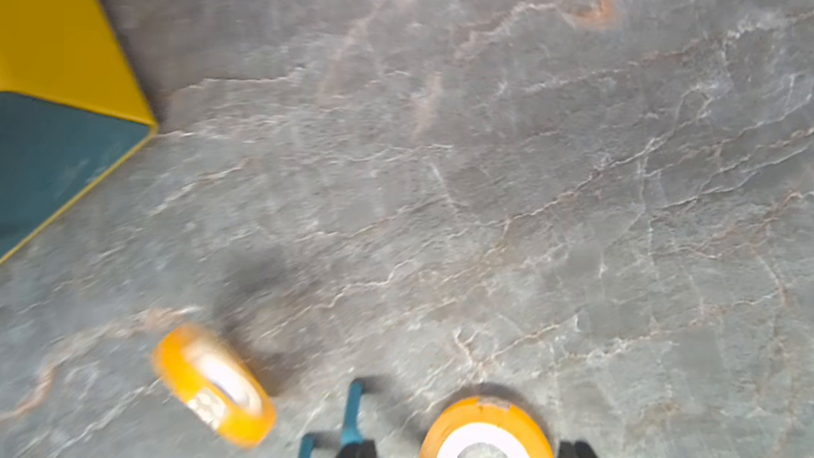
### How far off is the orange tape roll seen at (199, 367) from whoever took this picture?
18.8 cm.

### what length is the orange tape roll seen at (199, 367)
5.4 cm.

